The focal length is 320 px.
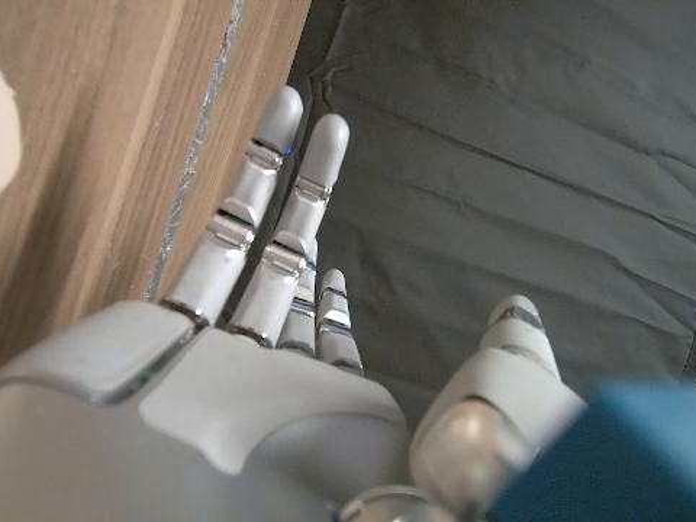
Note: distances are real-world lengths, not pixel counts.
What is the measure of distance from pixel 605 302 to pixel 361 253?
42.2 cm

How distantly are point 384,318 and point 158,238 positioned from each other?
1.224 feet

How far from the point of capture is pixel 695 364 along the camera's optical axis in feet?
1.924

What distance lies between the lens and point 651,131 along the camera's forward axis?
1.910ft

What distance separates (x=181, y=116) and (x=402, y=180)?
37.9 centimetres

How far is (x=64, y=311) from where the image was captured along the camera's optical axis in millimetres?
159

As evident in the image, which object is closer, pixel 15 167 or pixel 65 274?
pixel 15 167

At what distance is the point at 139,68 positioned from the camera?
165 millimetres

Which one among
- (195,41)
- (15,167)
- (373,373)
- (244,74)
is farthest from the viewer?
(373,373)

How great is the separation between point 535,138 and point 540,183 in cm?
6.9

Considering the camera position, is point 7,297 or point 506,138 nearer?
point 7,297

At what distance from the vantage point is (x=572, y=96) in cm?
56.9

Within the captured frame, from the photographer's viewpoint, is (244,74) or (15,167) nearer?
(15,167)

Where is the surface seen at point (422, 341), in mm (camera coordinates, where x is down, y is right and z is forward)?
(123, 122, 539)

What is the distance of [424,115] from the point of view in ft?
1.792

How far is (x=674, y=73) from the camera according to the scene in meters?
0.585

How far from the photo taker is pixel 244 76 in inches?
12.66

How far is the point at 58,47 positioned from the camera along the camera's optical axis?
0.118m

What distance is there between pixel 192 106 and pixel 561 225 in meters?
0.579

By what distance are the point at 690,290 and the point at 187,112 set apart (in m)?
0.801

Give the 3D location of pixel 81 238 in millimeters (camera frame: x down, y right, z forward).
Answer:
(-11, -135, 157)

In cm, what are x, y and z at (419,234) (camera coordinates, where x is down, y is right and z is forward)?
(-4.0, 11.7, 54.2)

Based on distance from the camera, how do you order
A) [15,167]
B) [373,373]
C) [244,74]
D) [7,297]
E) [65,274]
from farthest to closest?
[373,373] → [244,74] → [65,274] → [7,297] → [15,167]
